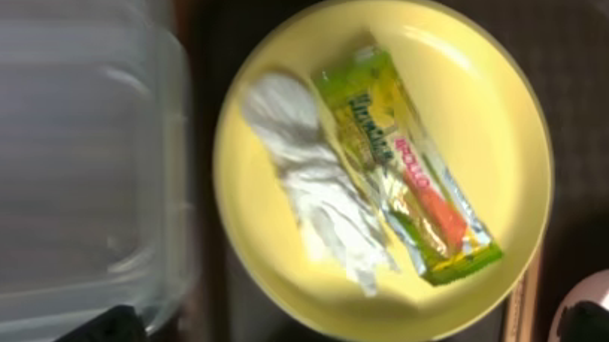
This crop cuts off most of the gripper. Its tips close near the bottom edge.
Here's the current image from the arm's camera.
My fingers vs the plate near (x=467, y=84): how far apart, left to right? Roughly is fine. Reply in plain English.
I'd say 70 millimeters to the right.

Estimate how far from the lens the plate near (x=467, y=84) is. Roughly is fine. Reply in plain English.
Maybe 285 millimeters.

